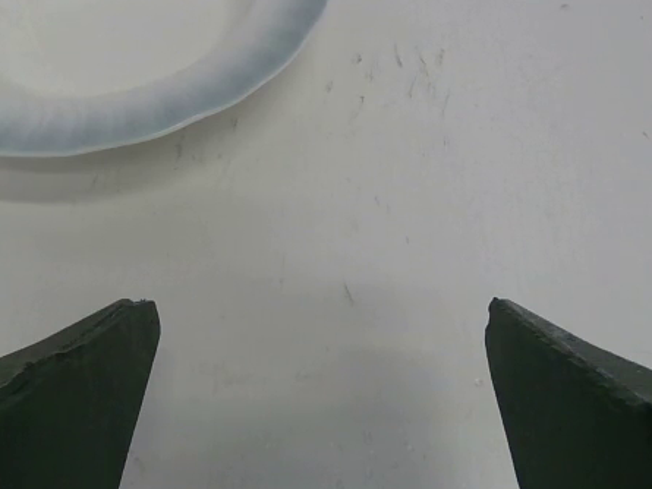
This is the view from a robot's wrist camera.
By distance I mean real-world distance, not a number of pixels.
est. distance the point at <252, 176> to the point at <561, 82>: 6.0in.
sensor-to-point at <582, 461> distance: 3.7in.
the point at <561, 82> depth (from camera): 10.7in.
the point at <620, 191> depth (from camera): 9.6in.
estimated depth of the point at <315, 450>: 7.4in.
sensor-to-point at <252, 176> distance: 9.3in.
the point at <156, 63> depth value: 10.1in.
